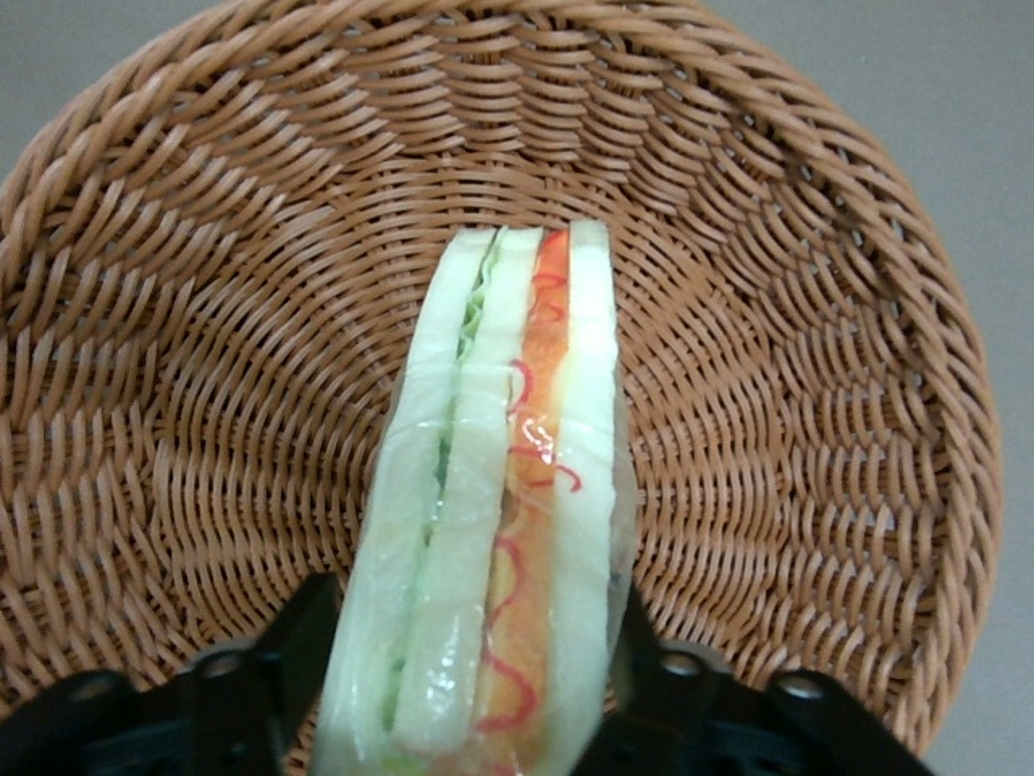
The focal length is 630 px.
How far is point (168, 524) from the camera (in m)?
0.203
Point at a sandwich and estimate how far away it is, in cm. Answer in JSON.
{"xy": [493, 535], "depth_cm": 12.2}
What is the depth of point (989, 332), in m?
0.226
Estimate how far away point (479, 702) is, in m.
0.108
